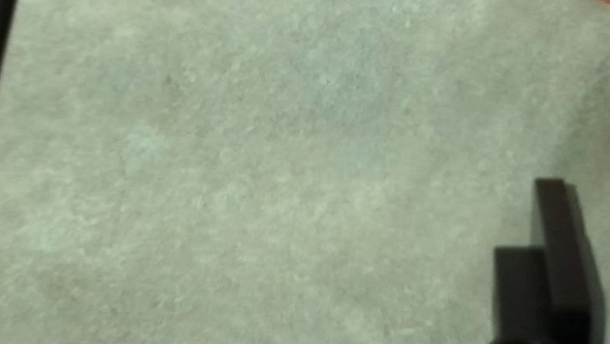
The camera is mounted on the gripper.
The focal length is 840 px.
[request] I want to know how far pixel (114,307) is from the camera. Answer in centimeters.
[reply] 21.5
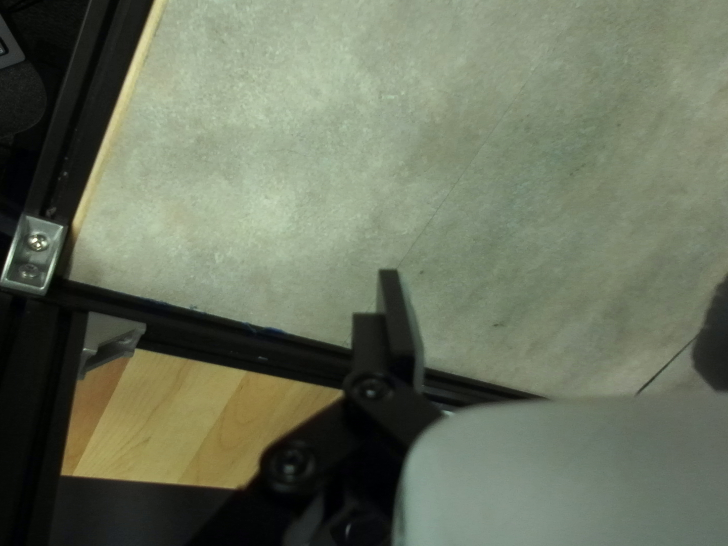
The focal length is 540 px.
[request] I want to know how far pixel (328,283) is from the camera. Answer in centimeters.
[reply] 31.7
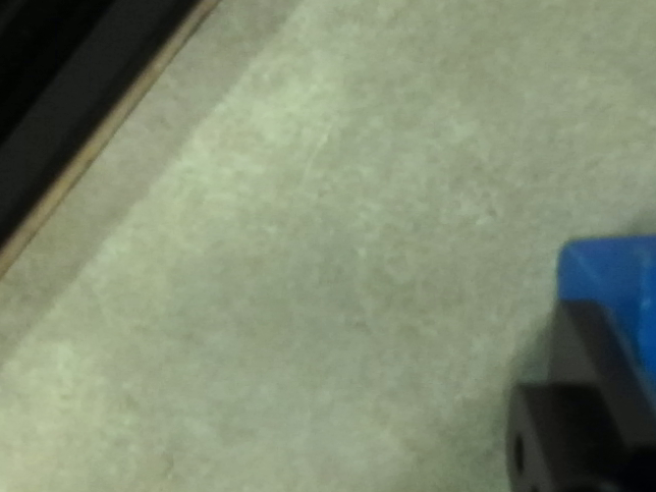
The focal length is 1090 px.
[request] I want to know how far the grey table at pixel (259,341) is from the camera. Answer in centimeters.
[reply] 16.1
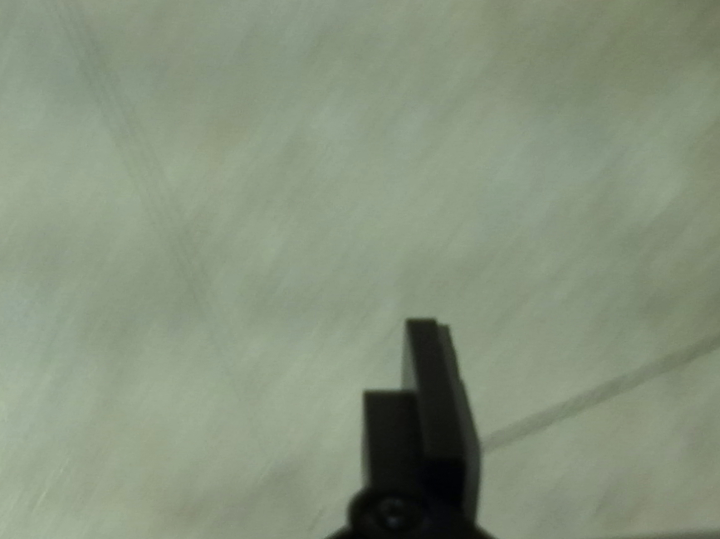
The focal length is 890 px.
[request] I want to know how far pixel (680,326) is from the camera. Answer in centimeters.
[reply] 37.4
